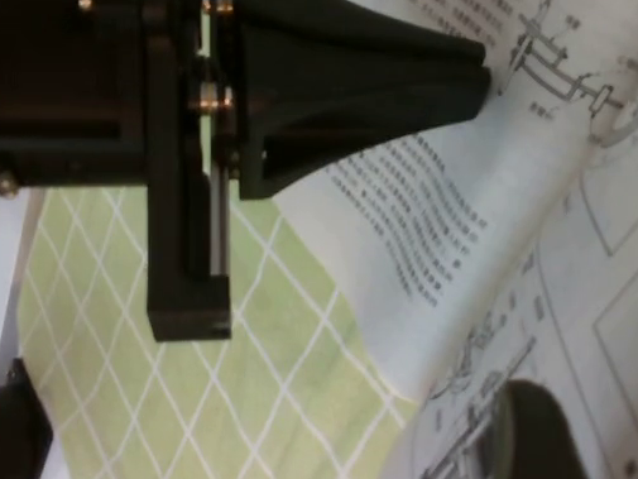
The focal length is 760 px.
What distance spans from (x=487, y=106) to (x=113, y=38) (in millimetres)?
108

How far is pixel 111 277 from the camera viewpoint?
0.446 m

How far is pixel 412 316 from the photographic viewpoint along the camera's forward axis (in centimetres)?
25.3

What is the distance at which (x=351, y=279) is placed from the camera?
28.1 centimetres

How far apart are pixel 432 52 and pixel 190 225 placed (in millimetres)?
79

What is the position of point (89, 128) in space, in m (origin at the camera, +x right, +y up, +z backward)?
(-0.052, 0.025, -0.174)

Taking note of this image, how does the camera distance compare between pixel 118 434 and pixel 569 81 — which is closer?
pixel 569 81

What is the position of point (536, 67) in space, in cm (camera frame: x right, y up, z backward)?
(6.0, 4.7, -21.0)

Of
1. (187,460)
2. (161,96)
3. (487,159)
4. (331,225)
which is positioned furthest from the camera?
(187,460)

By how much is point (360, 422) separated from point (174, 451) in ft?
0.463

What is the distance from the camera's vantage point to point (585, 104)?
19.9 cm

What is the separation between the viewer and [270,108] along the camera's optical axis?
0.181 meters

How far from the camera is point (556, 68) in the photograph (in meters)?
0.205

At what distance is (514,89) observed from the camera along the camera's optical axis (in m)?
0.216

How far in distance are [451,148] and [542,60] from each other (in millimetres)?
40

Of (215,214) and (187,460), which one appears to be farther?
(187,460)

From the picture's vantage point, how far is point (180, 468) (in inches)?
15.02

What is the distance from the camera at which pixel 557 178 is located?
0.679ft

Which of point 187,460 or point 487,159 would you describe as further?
point 187,460

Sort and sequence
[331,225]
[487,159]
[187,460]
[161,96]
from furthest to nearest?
[187,460]
[331,225]
[487,159]
[161,96]

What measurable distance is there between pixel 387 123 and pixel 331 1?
1.37 inches

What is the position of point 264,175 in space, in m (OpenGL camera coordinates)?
(-0.014, 0.017, -0.202)

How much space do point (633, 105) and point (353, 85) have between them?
0.227 ft
